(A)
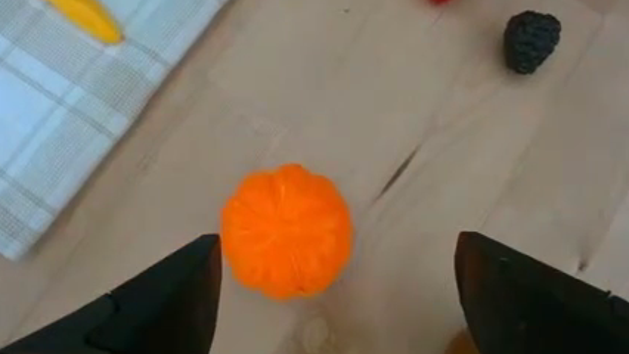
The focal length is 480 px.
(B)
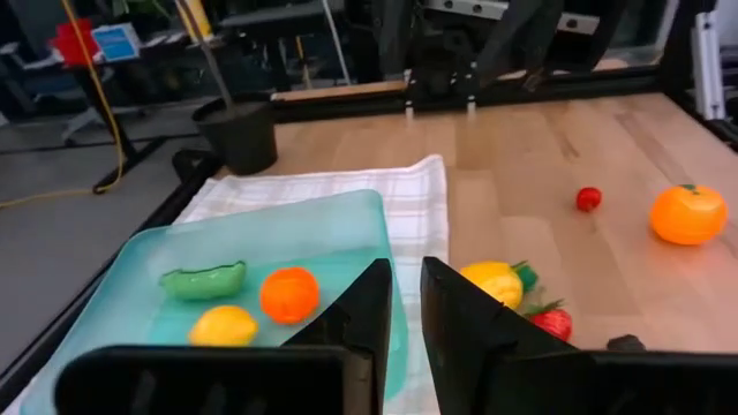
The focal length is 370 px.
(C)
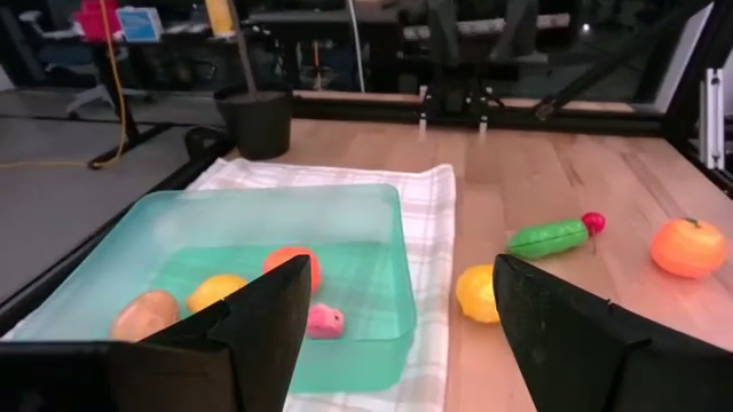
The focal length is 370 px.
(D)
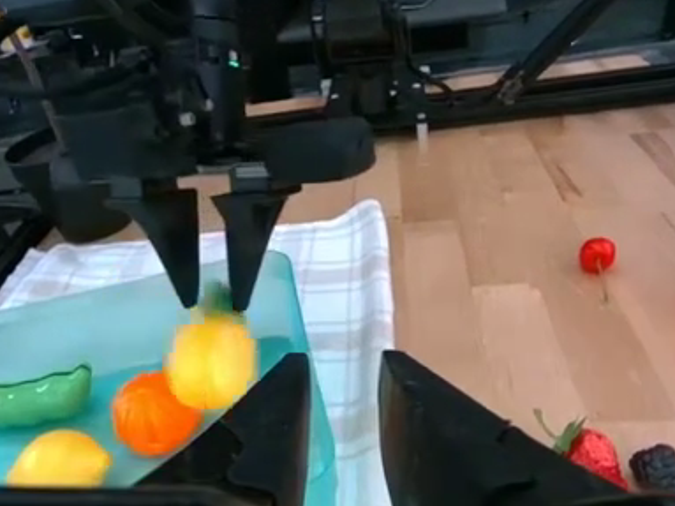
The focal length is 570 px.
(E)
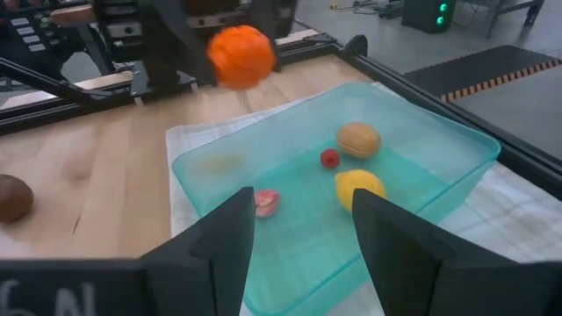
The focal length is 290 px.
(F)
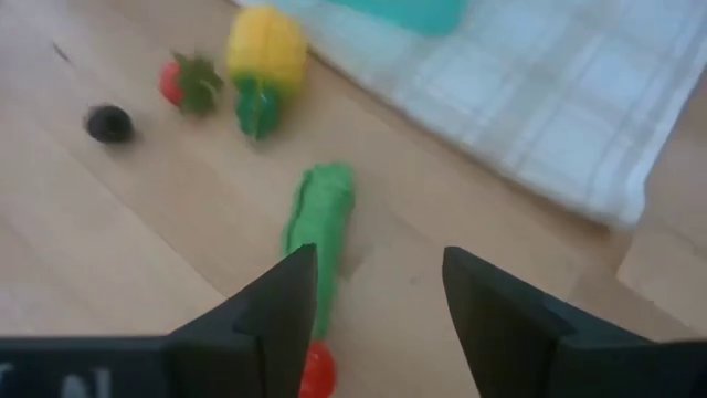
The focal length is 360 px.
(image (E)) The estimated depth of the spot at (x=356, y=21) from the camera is three thousand two hundred thirty-five millimetres.
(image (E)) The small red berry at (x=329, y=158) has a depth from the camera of three hundred thirty-nine millimetres.
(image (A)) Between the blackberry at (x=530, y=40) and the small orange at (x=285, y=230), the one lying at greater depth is the blackberry.
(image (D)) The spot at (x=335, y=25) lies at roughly six hundred eighteen millimetres from the camera.
